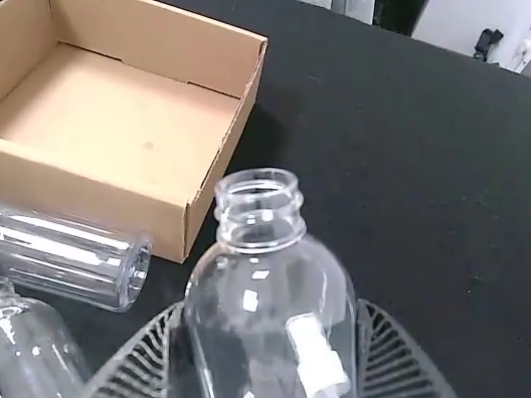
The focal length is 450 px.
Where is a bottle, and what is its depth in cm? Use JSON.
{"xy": [270, 311], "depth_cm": 10.5}
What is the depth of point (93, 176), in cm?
21.2
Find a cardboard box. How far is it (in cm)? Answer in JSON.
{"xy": [102, 110], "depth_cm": 29.9}
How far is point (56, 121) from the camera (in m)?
0.288
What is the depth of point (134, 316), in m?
0.225
